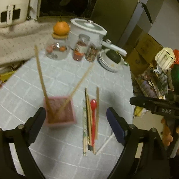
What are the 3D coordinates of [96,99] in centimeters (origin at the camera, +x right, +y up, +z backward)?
(3.2, -4.5, -37.8)

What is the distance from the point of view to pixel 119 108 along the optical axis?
404 mm

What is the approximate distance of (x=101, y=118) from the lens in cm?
33.9

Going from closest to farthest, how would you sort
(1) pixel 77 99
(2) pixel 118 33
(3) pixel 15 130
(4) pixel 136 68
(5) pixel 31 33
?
(3) pixel 15 130 → (1) pixel 77 99 → (5) pixel 31 33 → (2) pixel 118 33 → (4) pixel 136 68

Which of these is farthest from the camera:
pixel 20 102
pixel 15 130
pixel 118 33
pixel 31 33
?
pixel 118 33

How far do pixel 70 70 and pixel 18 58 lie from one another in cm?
38.8

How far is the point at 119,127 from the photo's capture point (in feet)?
0.264

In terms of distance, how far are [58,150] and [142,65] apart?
4.085ft

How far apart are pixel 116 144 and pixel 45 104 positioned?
1.026 feet

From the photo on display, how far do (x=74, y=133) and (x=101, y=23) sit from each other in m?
0.926

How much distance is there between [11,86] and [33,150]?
260 millimetres

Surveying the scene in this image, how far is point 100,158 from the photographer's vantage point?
0.247m

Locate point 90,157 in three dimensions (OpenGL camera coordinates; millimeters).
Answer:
(15, -236, -242)

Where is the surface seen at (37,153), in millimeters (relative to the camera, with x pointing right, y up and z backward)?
(-150, -206, -184)

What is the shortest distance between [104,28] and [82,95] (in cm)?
73.5

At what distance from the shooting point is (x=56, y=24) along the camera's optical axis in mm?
298

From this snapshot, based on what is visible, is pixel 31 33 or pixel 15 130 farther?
pixel 31 33

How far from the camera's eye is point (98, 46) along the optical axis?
43.0cm

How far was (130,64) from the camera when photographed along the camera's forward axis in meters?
1.136

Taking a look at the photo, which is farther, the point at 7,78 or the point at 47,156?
the point at 7,78

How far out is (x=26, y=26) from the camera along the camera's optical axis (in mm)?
328

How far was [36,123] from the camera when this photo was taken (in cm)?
7.8

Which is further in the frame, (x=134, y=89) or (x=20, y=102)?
(x=134, y=89)
